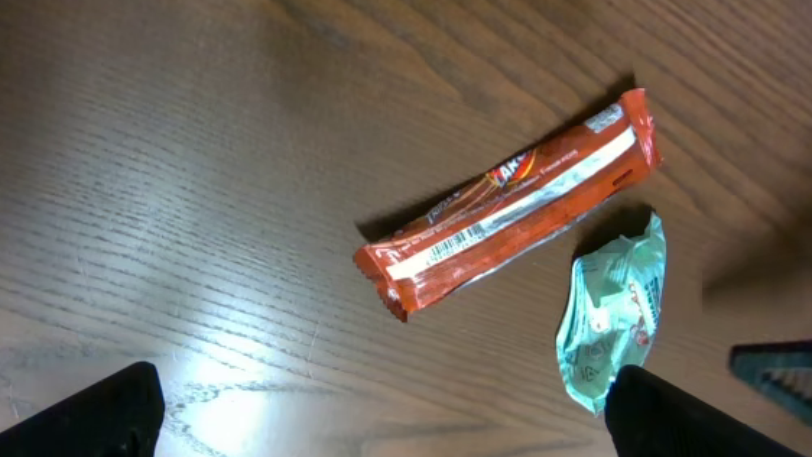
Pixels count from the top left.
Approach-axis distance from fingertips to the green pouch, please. 0.151 metres
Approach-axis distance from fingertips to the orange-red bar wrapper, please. 0.154 metres
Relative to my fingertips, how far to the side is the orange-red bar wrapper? Right 0.076 metres
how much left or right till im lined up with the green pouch Right 0.134 metres
